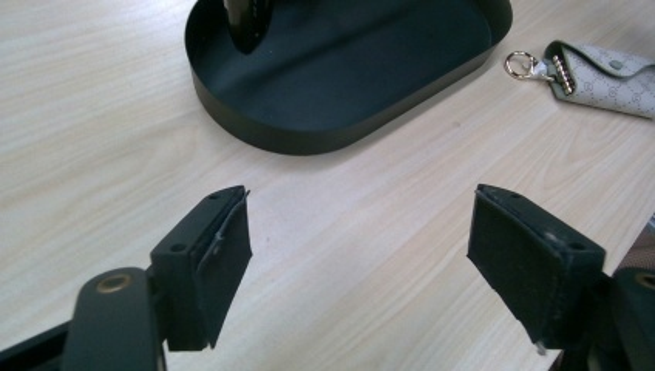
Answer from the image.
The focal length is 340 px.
the pouch at (609, 70) behind point (71, 19) (depth) (millimetres):
47
Distance (point (382, 218), the pouch at (609, 70)) (millimetres):
253
camera depth of point (382, 218) (millimetres):
220
closest between point (243, 183) and point (195, 356):
point (195, 356)
point (502, 74) → point (71, 19) length (millimetres):
352
point (502, 74) range from camera (millimetres):
303
